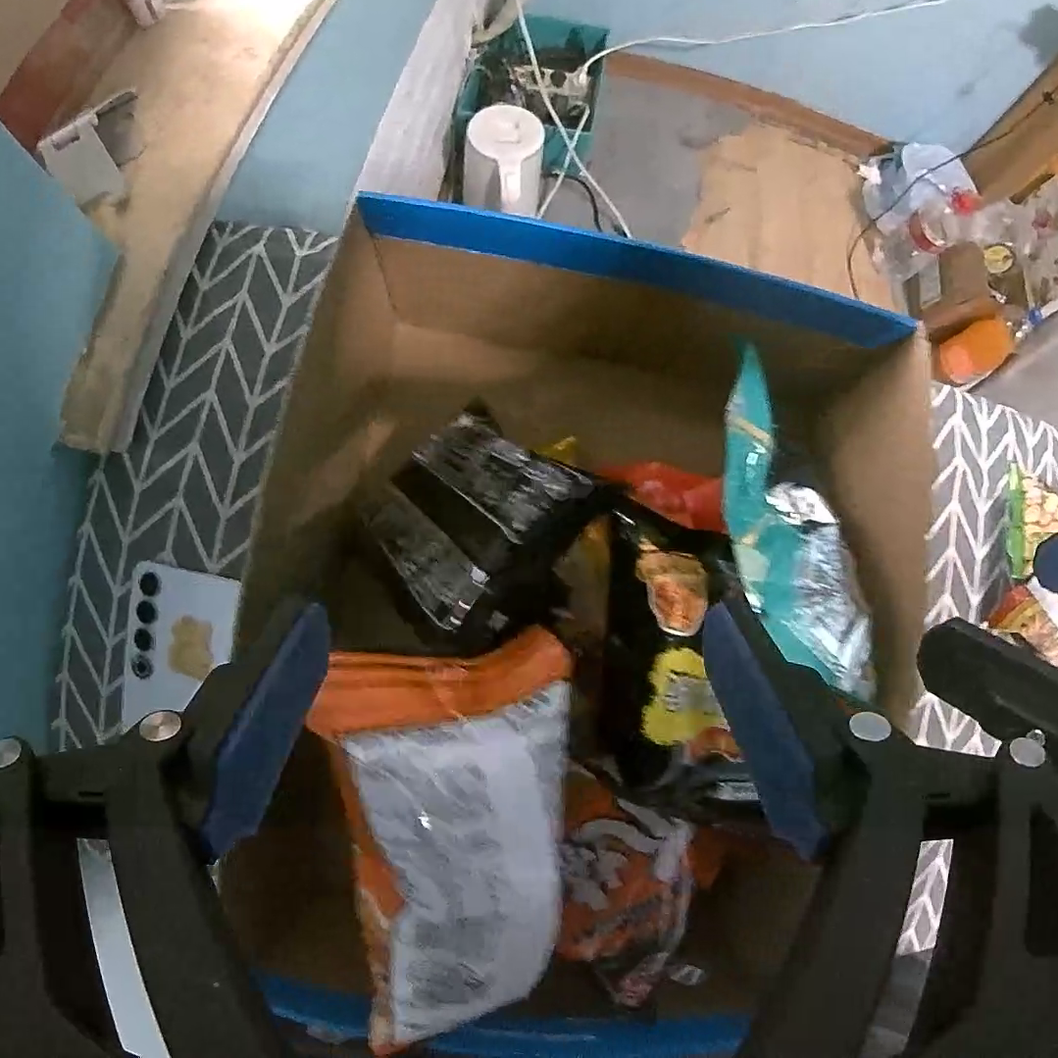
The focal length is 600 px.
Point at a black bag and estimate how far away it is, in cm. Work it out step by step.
Position in the image: (468, 539)
Edges: (407, 624), (528, 450)
Size in pixels = √((528 − 407)² + (624 − 450)²) = 212 px
Actual size ≈ 7.2 cm
Depth = focal length × actual size ÷ size in pixels = 600 × 7.2 ÷ 212 = 20.4 cm
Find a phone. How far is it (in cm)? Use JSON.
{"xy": [178, 637], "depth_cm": 25.6}
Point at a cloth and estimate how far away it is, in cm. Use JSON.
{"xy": [174, 412], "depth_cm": 28.5}
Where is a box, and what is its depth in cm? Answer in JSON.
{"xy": [644, 265], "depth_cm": 20.4}
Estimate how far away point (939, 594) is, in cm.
28.4
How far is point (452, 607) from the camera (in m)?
0.18
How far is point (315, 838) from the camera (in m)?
0.24
